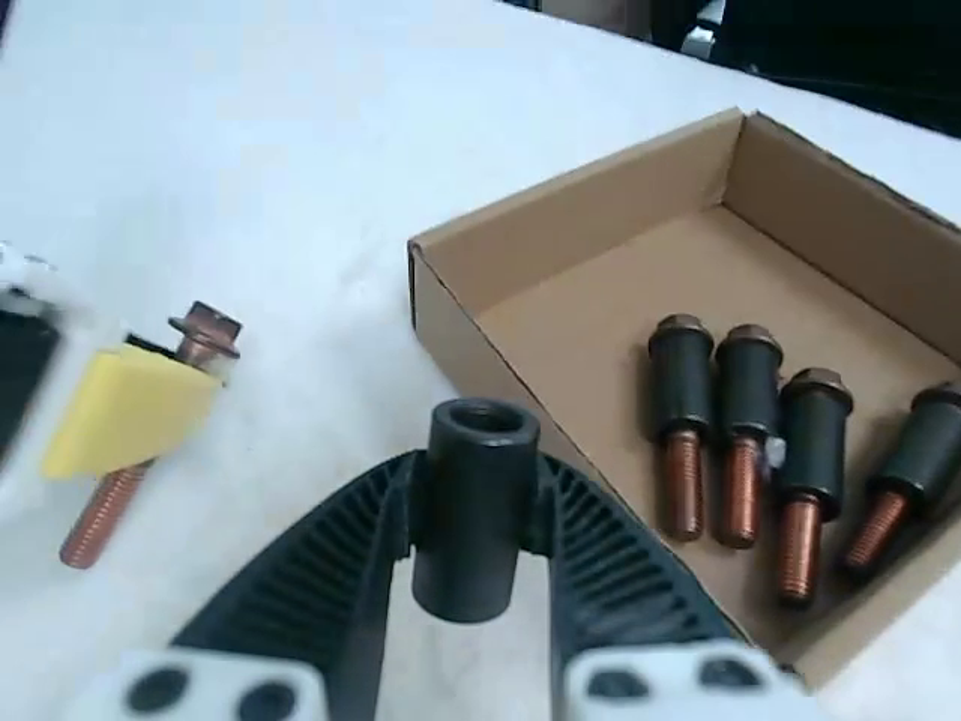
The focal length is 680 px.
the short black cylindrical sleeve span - 4.0 centimeters.
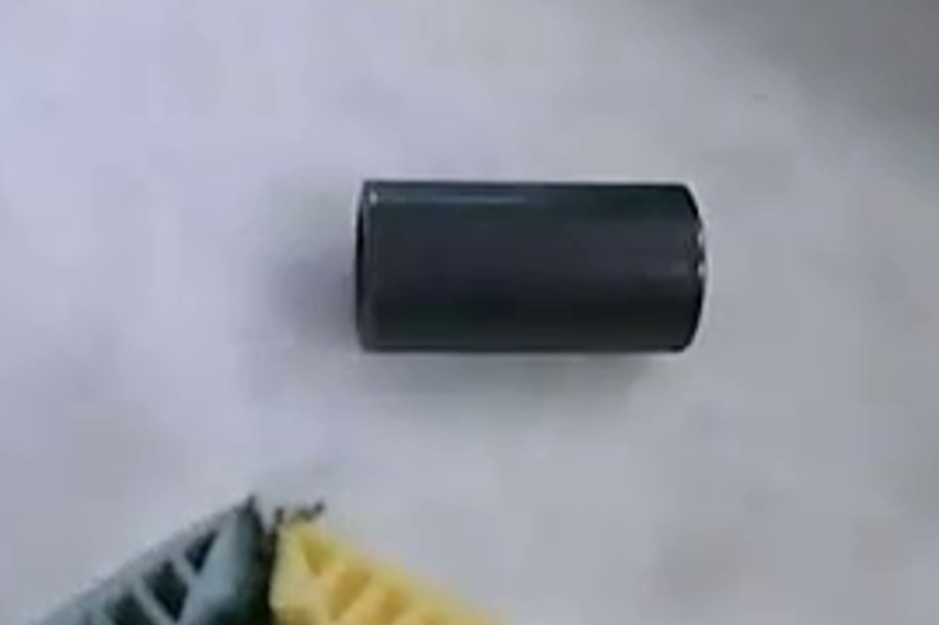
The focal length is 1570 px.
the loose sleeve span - 3.5 centimeters.
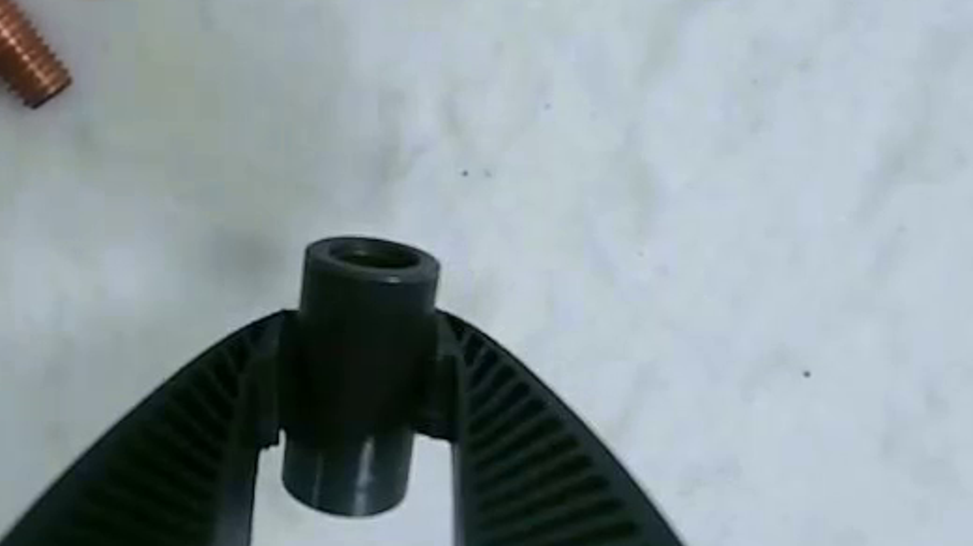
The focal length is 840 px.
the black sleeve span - 4.2 centimeters.
